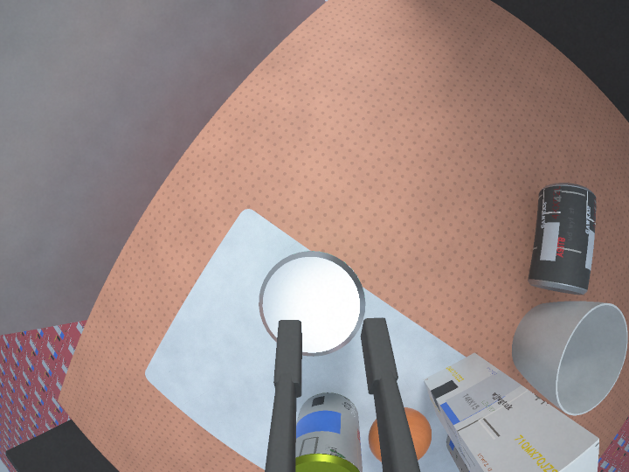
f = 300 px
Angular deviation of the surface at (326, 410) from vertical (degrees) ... 0
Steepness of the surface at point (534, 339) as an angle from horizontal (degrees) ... 84
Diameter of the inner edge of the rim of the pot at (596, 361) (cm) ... 11
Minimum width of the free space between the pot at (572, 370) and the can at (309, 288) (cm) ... 19
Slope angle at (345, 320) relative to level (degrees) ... 0
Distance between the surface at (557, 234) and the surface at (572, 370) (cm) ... 17
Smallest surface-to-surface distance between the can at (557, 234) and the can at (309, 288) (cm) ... 19
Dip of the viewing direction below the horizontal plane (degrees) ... 83
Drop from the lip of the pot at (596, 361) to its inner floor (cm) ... 10
